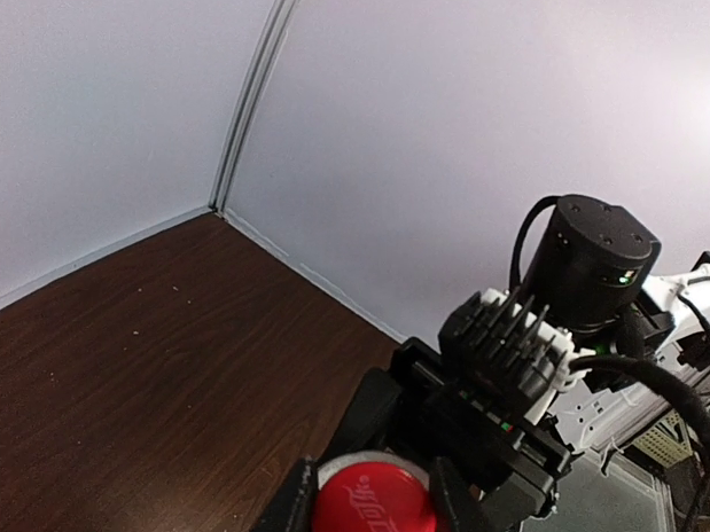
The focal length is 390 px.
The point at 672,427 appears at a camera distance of 0.73 meters.
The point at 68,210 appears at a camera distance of 0.47 meters.
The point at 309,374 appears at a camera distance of 0.56 meters.
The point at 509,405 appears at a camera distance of 0.11 meters.
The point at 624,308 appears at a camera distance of 0.18 meters.
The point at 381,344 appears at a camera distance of 0.68 meters.
